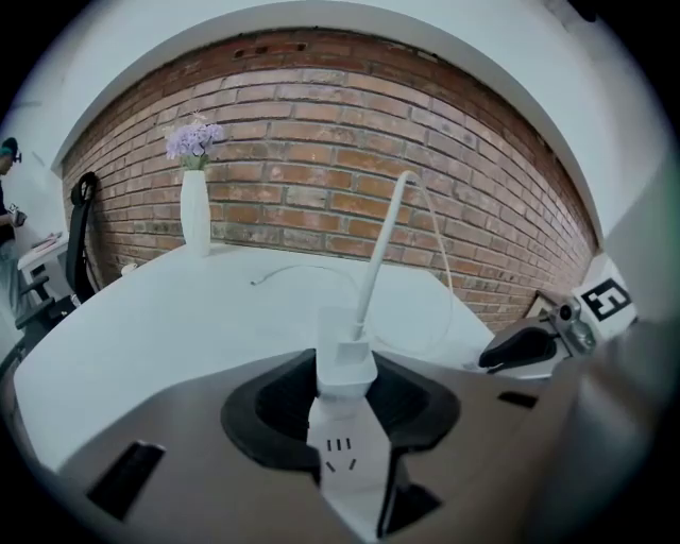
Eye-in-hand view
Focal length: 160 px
Compared with the surface at (469, 271), is the surface at (222, 353) farther from the camera? (Y/N)
N
Give a pixel on the charger, and its distance along the optical axis in mm.
(345, 361), 87 millimeters
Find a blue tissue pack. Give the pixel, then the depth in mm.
I can't find the blue tissue pack in this picture.
How far is the surface at (375, 154) from me, looking through this camera (mm)? Tell me briefly.
It's about 364 millimeters away.
